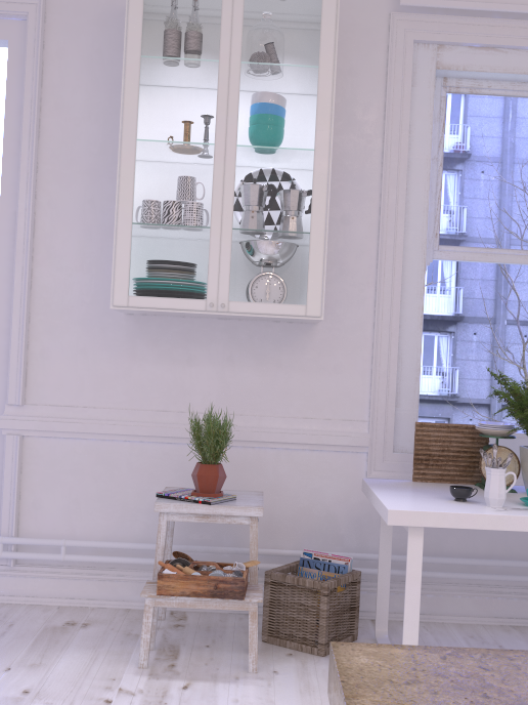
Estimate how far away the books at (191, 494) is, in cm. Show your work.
Edge pixels: (159, 491), (233, 500)
Actual size ≈ 28.0 cm
Size in the image = √((233 - 159)² + (500 - 491)²) = 75 px
Focal length ≈ 910 px
Depth = focal length × actual size / size in the image = 910 × 28.0 / 75 = 339.7 cm
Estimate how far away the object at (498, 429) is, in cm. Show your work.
Edge pixels: (474, 427), (517, 429)
Actual size ≈ 16.5 cm
Size in the image = √((517 - 474)² + (429 - 427)²) = 43 px
Depth = focal length × actual size / size in the image = 910 × 16.5 / 43 = 349.2 cm
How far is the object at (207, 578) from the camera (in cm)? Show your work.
Edge pixels: (158, 561), (254, 571)
Actual size ≈ 33.9 cm
Size in the image = √((254 - 158)² + (571 - 561)²) = 97 px
Depth = focal length × actual size / size in the image = 910 × 33.9 / 97 = 318.0 cm
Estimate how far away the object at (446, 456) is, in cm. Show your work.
Edge pixels: (414, 442), (489, 442)
Actual size ≈ 29.7 cm
Size in the image = 489 - 414 = 75 px
Depth = focal length × actual size / size in the image = 910 × 29.7 / 75 = 360.4 cm
